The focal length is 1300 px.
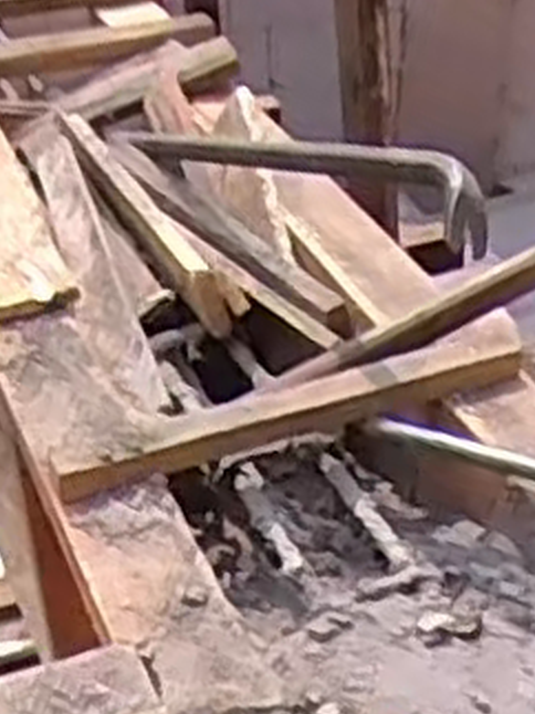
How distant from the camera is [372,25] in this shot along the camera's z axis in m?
1.546

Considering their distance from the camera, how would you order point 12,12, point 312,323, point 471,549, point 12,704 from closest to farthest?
point 12,704, point 471,549, point 312,323, point 12,12

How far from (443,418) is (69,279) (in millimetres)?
309

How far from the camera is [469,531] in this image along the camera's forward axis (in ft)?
2.797

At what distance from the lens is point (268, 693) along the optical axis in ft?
2.238

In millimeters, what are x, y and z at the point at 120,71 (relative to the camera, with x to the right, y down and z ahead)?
(-141, -275, 1350)

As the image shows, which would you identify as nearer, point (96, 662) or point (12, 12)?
point (96, 662)

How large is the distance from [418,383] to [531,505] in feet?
0.397

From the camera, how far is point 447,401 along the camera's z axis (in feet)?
2.936

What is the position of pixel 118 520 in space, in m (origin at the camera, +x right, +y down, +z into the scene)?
(-0.091, 0.099, 0.796)

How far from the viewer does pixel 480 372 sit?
2.925 feet

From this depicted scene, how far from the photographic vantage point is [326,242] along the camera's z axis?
1.070 m

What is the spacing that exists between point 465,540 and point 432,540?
0.023m

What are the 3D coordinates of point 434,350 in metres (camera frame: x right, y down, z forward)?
(0.113, -0.005, 0.887)

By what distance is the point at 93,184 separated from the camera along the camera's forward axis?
1114mm

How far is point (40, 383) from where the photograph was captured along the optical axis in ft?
3.027

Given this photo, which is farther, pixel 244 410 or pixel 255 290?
pixel 255 290

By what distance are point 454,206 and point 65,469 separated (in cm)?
28.7

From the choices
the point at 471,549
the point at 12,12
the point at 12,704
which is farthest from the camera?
the point at 12,12

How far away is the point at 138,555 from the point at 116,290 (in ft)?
1.022

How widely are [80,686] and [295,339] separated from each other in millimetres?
362

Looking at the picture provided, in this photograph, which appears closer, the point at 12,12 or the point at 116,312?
the point at 116,312

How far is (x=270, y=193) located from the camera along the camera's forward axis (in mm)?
1104
